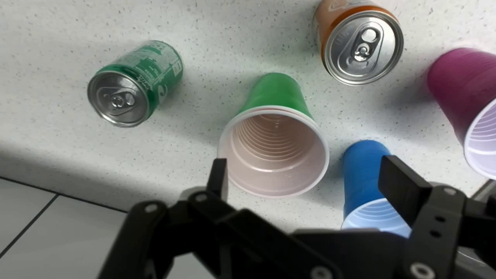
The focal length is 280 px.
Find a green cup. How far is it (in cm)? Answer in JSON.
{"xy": [277, 91], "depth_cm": 25.7}
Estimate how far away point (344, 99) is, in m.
0.331
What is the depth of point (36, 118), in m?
0.409
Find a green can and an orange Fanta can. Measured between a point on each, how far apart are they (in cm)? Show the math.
Green can: at (135, 83), depth ≈ 24.2 cm
Orange Fanta can: at (362, 48), depth ≈ 19.9 cm
Offset across the image ≈ 17.7 cm
Depth offset = 24.2 - 19.9 = 4.3 cm
Distance = √(offset across the image² + depth offset²) = √(17.7² + 4.3²) = 18.2 cm
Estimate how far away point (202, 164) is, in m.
0.416
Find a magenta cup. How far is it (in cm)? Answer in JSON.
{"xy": [461, 85], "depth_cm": 24.0}
